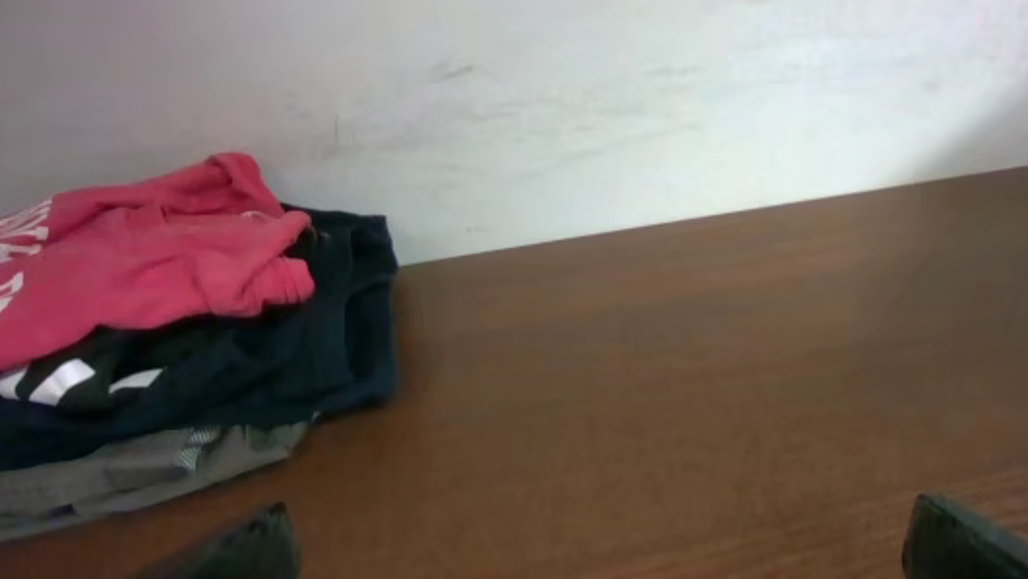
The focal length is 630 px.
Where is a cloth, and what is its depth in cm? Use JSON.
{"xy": [150, 469], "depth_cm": 35.0}
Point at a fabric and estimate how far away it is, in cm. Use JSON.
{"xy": [297, 363], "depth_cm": 37.6}
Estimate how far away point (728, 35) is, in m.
0.560
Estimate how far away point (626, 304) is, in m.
0.504
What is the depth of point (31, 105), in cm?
51.5
